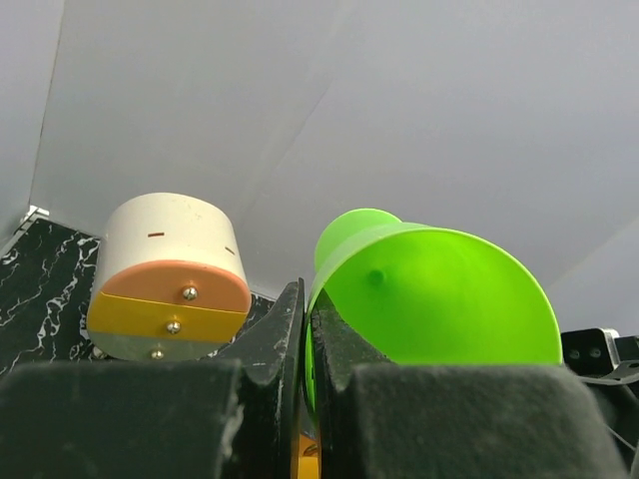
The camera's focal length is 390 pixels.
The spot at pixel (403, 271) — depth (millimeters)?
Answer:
187 millimeters.
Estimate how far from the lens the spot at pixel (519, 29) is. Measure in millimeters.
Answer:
663 millimeters.
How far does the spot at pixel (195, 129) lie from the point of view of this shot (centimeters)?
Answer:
72.8 centimeters.
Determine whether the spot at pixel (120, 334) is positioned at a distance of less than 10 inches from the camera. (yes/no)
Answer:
No.
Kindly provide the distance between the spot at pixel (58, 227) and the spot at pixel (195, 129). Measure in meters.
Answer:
0.348 meters.
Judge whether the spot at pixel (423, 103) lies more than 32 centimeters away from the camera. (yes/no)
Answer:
Yes.
